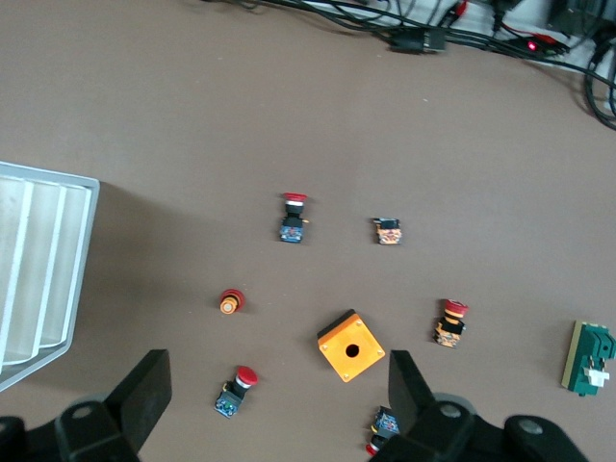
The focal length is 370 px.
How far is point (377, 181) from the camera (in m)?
0.625
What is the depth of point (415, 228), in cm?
63.3
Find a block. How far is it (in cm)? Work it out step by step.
Location: (347, 342)
Endpoints: (328, 361), (369, 331)
Apparent size = √((369 − 328)² + (361 − 331)²) = 51 px
True size ≈ 7.8 cm
Depth = focal length × true size / apparent size = 370 × 7.8 / 51 = 56.6 cm
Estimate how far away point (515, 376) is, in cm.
65.8
